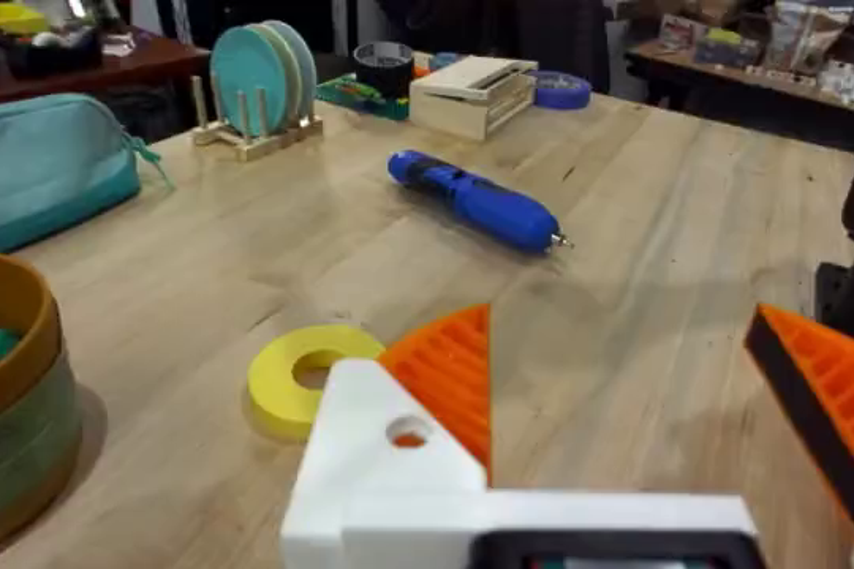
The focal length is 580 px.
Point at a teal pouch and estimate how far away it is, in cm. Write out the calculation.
Pixel: (54, 160)
Endpoints: (51, 95), (74, 224)
Apparent span = sqrt((74 - 51)^2 + (224 - 95)^2) = 131 px
Actual span: about 11.2 cm
Depth = focal length * actual span / apparent span = 580 * 11.2 / 131 = 49.6 cm
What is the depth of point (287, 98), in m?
0.65
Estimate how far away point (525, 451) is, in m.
0.35
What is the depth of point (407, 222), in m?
0.56
